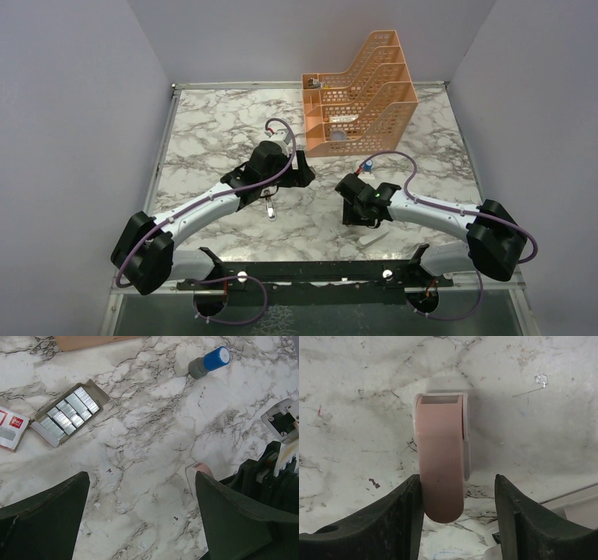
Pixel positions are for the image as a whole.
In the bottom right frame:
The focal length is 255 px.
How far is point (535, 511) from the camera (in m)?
0.089
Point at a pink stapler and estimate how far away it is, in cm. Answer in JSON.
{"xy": [440, 458], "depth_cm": 12.6}
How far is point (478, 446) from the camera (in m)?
0.159
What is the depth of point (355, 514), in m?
0.089
